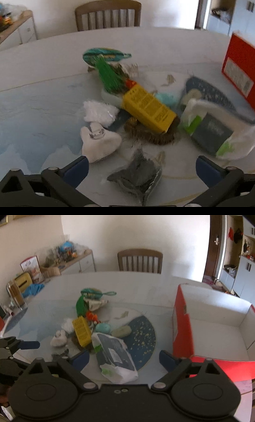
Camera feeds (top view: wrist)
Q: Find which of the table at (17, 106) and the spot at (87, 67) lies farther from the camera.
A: The spot at (87, 67) is the farther one.
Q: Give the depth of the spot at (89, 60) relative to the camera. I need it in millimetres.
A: Roughly 333 millimetres.
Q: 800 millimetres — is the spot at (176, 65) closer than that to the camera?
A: yep
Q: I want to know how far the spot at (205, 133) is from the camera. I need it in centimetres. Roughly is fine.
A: About 21 centimetres from the camera.
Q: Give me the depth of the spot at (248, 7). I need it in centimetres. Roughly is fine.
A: Roughly 169 centimetres.
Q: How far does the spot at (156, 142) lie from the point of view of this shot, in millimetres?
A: That's 230 millimetres.
